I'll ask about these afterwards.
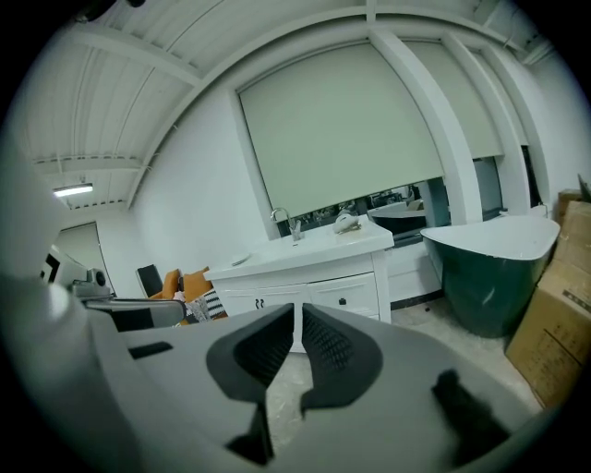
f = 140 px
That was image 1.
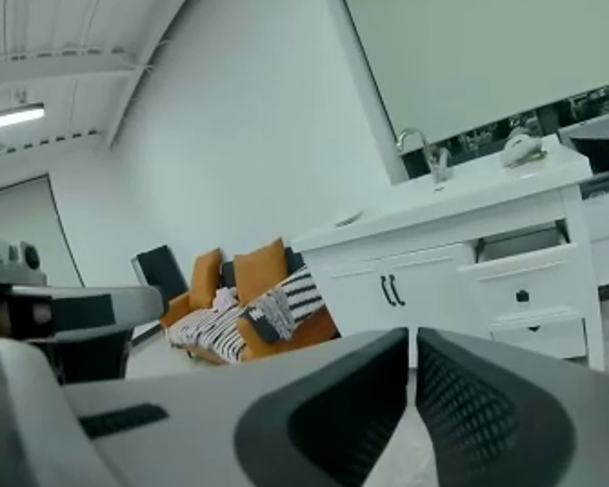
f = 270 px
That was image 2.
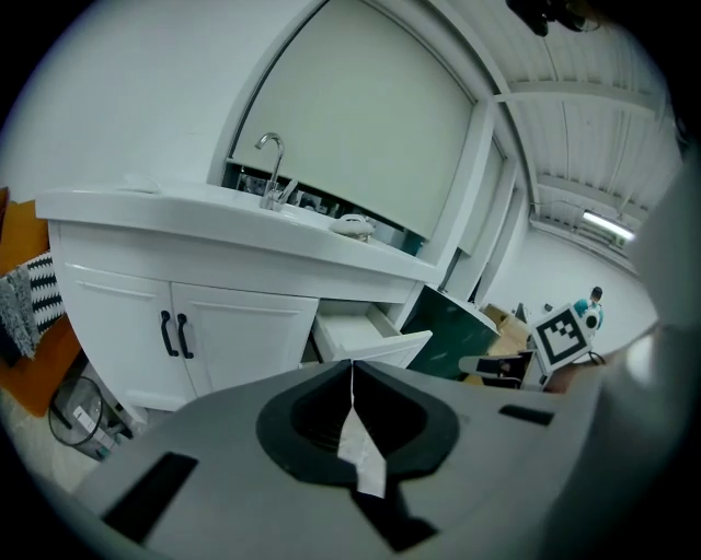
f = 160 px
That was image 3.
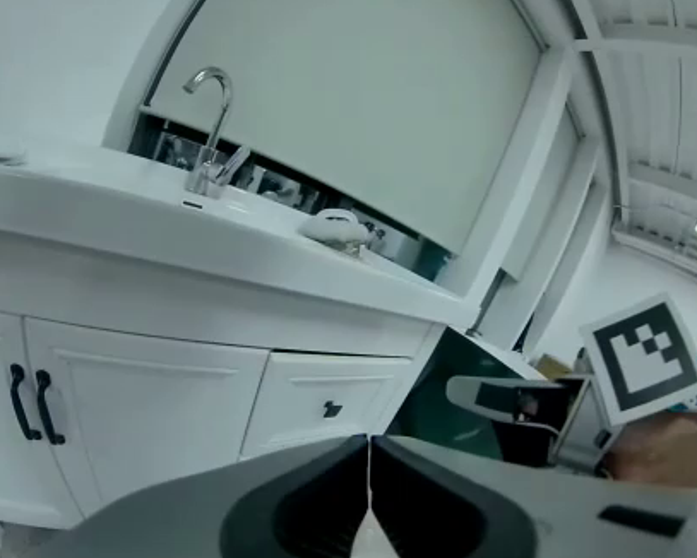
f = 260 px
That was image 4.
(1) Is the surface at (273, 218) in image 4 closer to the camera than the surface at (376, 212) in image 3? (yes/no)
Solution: yes
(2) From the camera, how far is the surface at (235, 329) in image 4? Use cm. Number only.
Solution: 29.5
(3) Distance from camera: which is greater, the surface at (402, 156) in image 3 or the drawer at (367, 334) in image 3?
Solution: surface at (402, 156) in image 3
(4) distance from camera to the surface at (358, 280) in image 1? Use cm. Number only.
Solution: 53.1
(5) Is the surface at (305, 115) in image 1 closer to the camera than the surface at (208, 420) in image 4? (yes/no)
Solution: no
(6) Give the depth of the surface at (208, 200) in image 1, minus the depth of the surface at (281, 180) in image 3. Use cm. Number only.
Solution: 50.4
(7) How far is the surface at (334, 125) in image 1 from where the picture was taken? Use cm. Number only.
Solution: 97.9
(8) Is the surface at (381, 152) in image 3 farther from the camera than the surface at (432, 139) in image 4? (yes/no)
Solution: no
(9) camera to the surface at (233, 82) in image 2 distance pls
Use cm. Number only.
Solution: 177.6
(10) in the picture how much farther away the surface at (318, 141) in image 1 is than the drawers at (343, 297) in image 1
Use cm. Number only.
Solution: 49.0
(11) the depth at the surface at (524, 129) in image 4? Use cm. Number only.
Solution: 129.2
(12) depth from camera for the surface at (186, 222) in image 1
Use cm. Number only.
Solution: 149.9
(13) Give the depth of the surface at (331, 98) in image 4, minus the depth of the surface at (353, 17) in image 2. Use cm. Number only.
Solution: -37.5
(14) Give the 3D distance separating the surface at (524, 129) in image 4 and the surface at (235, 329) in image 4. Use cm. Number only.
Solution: 185.0
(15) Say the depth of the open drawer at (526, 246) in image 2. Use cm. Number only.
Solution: 65.3
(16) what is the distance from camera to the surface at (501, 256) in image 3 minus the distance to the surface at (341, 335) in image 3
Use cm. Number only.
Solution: 173.7
